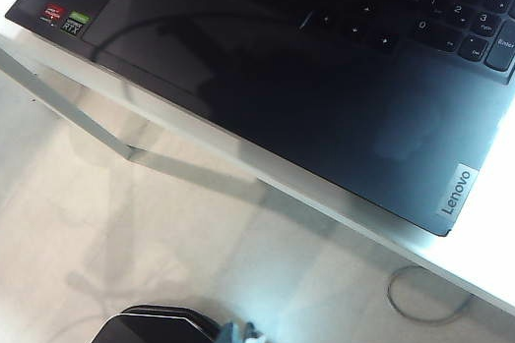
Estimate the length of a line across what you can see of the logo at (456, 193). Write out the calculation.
Actual size ≈ 3.1 cm
Endpoints: (444, 218), (469, 167)
Size in pixels = √((469 - 444)² + (218 - 167)²) = 57 px
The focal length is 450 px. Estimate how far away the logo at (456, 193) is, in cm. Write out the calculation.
Depth = focal length · actual size / size in pixels = 450 · 3.1 / 57 = 24.5 cm
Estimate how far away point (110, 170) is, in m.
1.163
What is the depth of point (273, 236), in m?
1.020
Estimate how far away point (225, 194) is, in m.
1.079
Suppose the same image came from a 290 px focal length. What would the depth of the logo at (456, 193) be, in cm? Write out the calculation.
Depth = focal length · actual size / size in pixels = 290 · 3.1 / 57 = 15.8 cm
